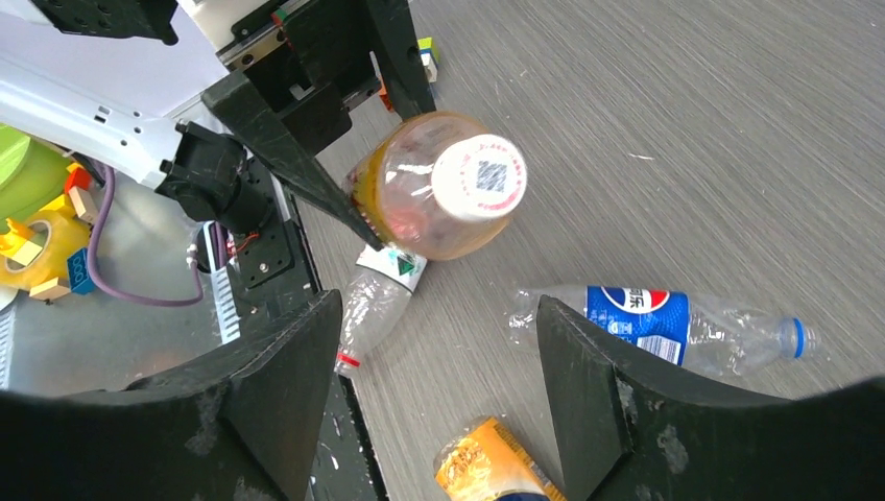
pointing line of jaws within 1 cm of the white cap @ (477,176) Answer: No
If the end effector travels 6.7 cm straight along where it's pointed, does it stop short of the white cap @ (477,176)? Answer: No
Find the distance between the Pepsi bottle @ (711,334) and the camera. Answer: In this image, the depth of the Pepsi bottle @ (711,334) is roughly 34.1 cm.
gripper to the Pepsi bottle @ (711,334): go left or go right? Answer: The lateral correction needed for the Pepsi bottle @ (711,334) is to the right.
